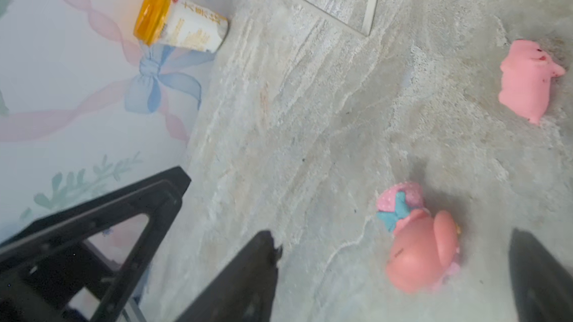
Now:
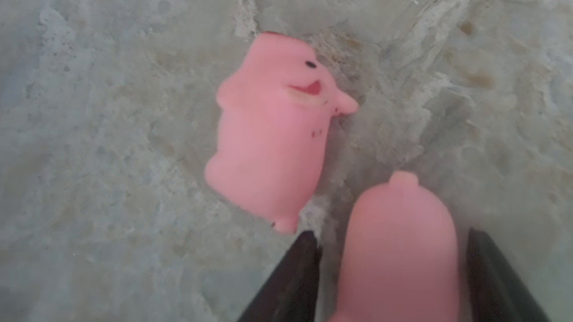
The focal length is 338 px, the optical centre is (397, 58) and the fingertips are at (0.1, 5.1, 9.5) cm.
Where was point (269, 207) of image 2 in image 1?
[527, 110]
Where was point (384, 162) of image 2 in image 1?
out of view
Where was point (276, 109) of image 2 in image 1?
[526, 68]
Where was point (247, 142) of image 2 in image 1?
[515, 82]
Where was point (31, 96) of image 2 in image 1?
[413, 82]
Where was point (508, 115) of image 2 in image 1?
out of view
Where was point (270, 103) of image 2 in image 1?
[523, 65]
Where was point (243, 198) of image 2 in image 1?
[515, 107]
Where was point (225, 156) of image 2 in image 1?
[506, 89]
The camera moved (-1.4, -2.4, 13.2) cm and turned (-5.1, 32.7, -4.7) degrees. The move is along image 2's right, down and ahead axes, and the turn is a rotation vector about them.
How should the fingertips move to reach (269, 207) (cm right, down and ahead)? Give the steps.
Match in image 1: (527, 110)
Lens distortion: small
Without the rotation = (527, 110) rotated by (5.1, -32.7, 4.7) degrees = (324, 79)
Shift in y = 79 - 207 = -128 px
Pixels from centre = 79 - 58 = 21 px
Depth = (focal length * move down - pixels from centre * move ahead) / shift = (338 * (-2.4) - 21 * 13.2) / (-128) = (-811.2 - 277.2) / (-128) = -1088.4 / (-128) = 8.5 cm
Right of the camera ≈ -3.2 cm
Down from the camera ≈ 3.5 cm
Offset = (right, down, depth) - fingertips = (-3.2, 3.5, 8.5) - (0.1, 5.1, 9.5) = (-3.3, -1.6, -1.0) cm
Between the fingers? no
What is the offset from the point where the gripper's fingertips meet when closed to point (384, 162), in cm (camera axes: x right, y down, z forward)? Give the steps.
Match in image 1: out of view, so can't triangulate
Depth ≈ 10.8 cm
Right of the camera ≈ -0.4 cm
Down from the camera ≈ 3.1 cm
Offset = (right, down, depth) - fingertips = (-0.4, 3.1, 10.8) - (0.1, 5.1, 9.5) = (-0.5, -2.0, 1.3) cm
Between the fingers? no
